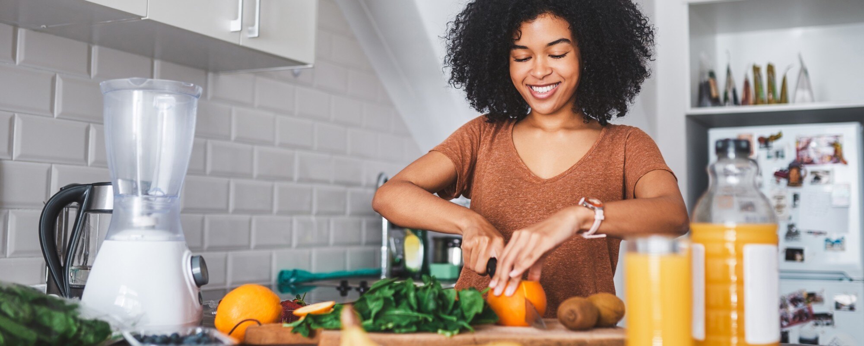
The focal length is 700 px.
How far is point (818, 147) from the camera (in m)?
2.66
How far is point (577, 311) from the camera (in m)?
0.89
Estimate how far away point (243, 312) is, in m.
1.04
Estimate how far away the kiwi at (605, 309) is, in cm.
93.5
